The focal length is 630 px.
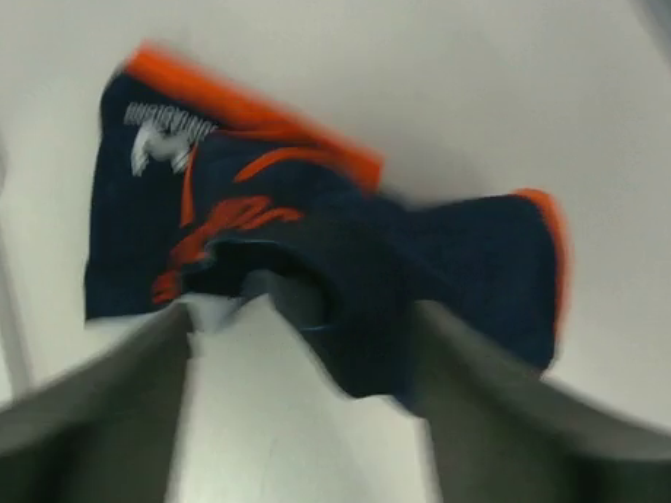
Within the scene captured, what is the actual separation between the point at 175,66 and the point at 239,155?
8.9cm

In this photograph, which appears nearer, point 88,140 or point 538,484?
point 538,484

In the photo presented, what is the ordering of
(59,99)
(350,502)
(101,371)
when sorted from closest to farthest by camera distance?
(101,371) < (350,502) < (59,99)

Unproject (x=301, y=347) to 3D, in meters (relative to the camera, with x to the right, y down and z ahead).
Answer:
(-0.021, 0.058, 0.381)

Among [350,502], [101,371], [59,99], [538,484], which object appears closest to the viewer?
[538,484]

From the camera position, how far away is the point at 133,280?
0.359 meters

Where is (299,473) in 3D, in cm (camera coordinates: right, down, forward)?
(-2.2, 13.1, 37.4)

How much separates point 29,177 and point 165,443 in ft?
1.104

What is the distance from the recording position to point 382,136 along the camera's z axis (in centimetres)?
39.1

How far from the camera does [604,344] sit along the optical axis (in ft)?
1.224

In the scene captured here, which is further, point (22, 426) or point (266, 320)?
point (266, 320)

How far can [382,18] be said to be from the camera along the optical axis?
0.398 meters

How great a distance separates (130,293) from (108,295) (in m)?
0.012

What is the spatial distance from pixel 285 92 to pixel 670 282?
25.6 centimetres

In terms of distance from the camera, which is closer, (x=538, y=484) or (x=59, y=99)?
(x=538, y=484)

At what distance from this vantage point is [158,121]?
38.1cm

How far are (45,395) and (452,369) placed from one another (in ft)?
0.214

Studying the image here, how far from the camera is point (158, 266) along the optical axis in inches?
14.37

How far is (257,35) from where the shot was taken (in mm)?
400

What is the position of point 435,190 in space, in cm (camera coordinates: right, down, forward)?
(6.0, -3.7, 38.6)

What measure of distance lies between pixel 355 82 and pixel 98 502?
0.345 m

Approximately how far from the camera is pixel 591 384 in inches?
14.62

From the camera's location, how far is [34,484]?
0.063 metres
